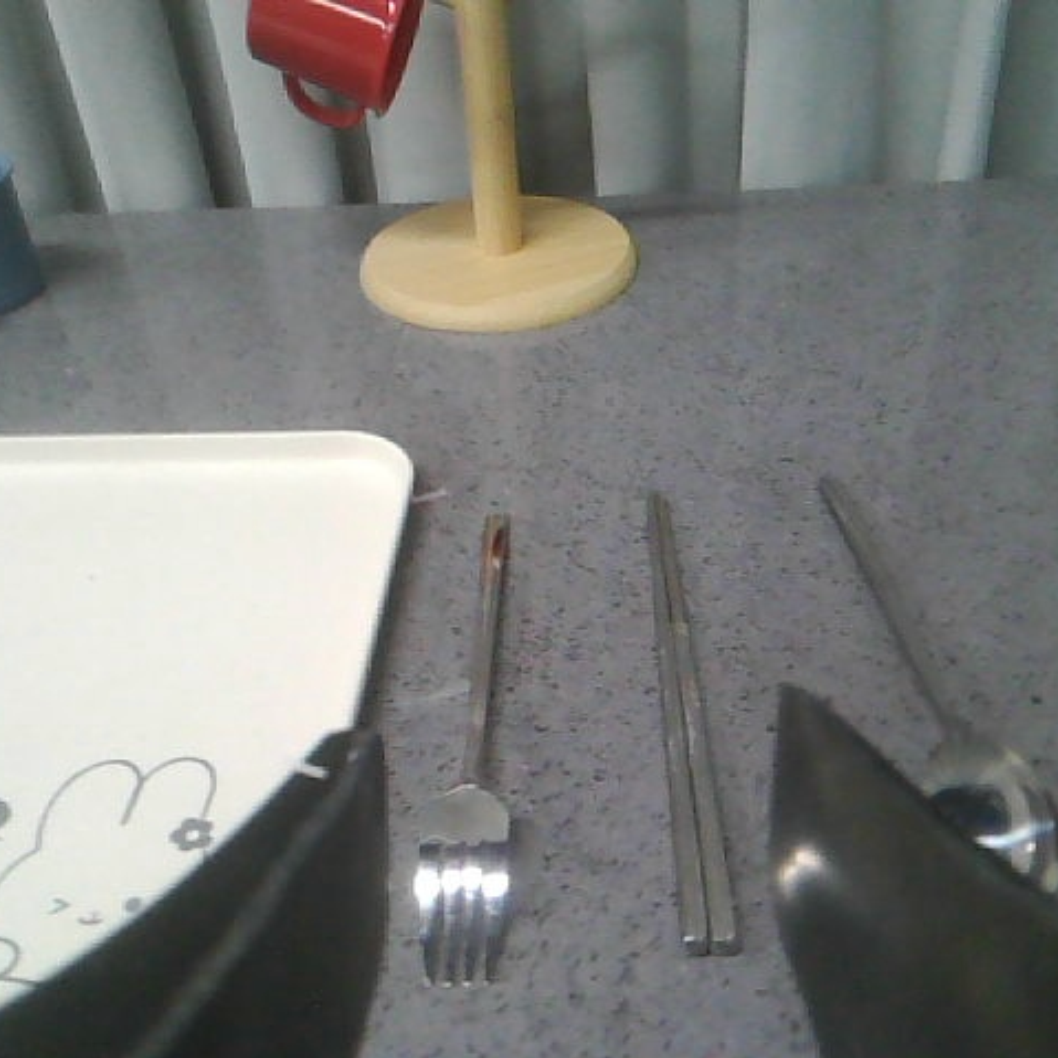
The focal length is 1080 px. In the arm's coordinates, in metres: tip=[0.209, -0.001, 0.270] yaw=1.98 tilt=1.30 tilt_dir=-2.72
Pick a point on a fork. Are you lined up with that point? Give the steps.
Fork: at (464, 844)
Spot straight below the gripper: below the image
Offset right in the image ≈ -0.045 m
Offset up in the image ≈ 0.110 m
Image right, in the arm's axes = (cos(yaw), sin(yaw)) = (cos(1.98), sin(1.98)) = (-0.398, 0.917)
Image up, in the arm's axes = (-sin(yaw), cos(yaw)) = (-0.917, -0.398)
Move = offset right × image right + offset up × image up = -0.045 × (-0.398, 0.917) + 0.110 × (-0.917, -0.398) = (-0.083, -0.085) m
New position = tip + move = (0.209, -0.001) + (-0.083, -0.085) = (0.126, -0.086) m
Distance to move = √((-0.083)² + (-0.085)²) = 0.119 m
Lined up (within 0.02 m)? 0.119 ≥ 0.02, so no
